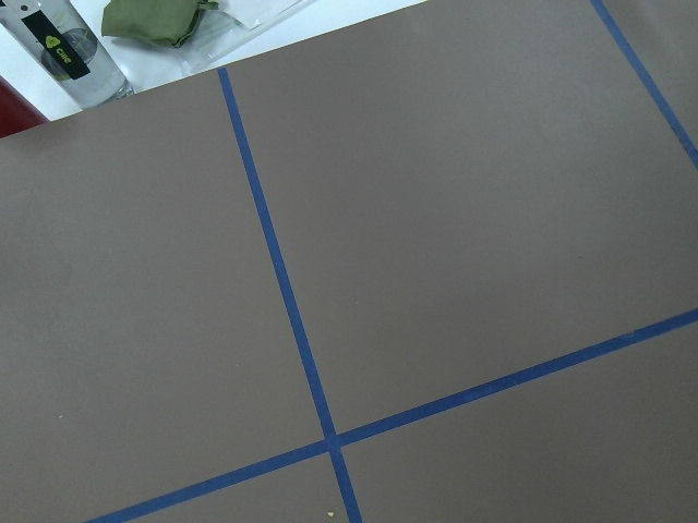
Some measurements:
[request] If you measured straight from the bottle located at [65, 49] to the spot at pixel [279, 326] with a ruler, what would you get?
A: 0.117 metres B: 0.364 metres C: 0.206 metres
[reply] B
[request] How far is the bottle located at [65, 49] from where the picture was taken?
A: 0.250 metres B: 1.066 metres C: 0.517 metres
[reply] C
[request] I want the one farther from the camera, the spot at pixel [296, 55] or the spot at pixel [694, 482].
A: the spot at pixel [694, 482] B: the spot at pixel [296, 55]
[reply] B
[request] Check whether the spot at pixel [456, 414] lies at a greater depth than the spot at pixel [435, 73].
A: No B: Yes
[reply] A
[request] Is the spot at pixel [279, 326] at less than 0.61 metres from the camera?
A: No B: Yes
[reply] B
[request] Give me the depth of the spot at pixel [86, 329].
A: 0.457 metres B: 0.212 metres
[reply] A
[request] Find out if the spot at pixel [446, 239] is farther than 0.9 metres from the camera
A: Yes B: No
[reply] B
